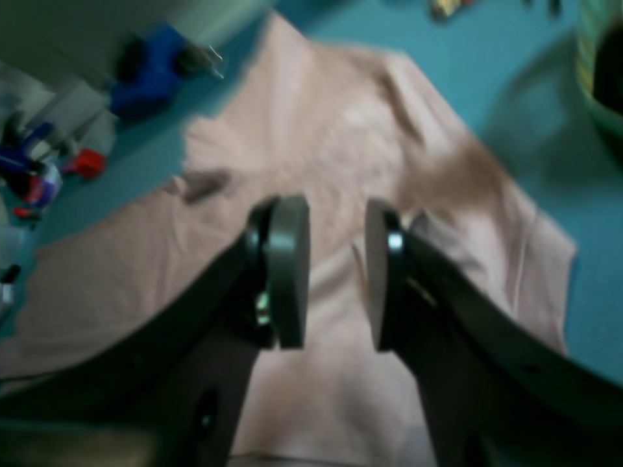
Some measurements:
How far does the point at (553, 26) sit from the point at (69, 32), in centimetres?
My estimate is 55.7cm.
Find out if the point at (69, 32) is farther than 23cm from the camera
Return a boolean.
true
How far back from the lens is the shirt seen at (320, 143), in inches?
Roughly 11.1in from the viewpoint.
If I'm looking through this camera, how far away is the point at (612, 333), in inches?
About 6.0in from the camera.
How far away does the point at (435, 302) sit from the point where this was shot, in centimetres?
Depth: 7.6cm.
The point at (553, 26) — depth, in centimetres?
That's 20.7cm.
